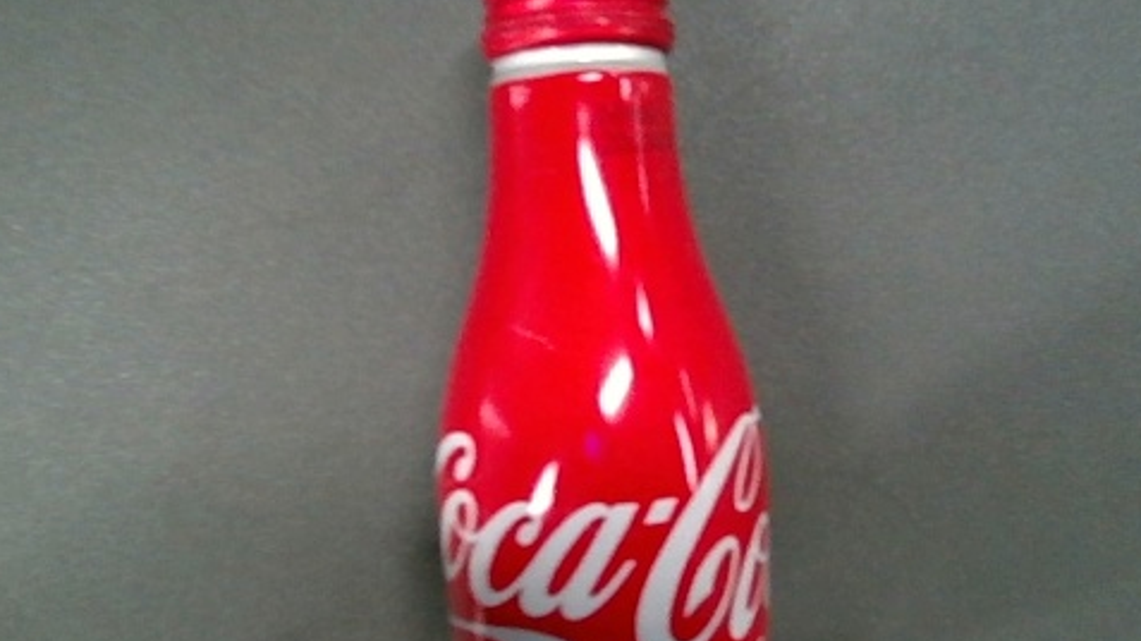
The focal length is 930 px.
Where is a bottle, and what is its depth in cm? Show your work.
Location: (601, 486)
Endpoints: (441, 441), (758, 422)
Apparent size = √((758 − 441)² + (441 − 422)²) = 318 px
Physical size ≈ 4.8 cm
Depth = focal length × physical size / apparent size = 930 × 4.8 / 318 = 14.0 cm
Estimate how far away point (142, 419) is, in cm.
16.9
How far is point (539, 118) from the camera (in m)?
0.13
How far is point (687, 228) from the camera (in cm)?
14.0
